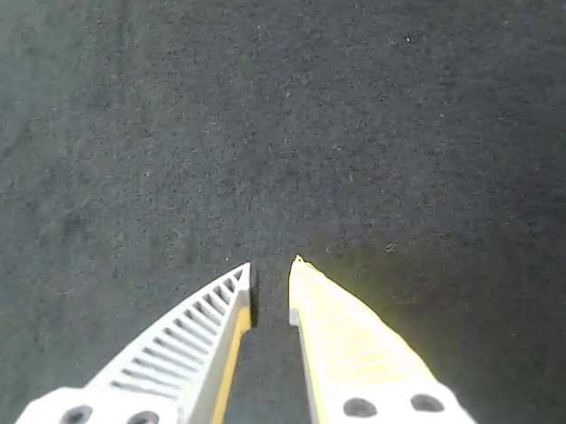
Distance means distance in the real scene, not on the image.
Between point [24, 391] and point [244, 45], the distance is 180 mm.
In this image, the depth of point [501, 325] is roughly 147 mm.
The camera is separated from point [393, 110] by 177 mm.
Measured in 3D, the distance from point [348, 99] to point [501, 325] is 108 mm.
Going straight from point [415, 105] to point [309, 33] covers 62 mm.
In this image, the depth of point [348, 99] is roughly 182 mm.
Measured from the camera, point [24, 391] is 164 mm away.
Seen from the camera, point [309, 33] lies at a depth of 195 mm.
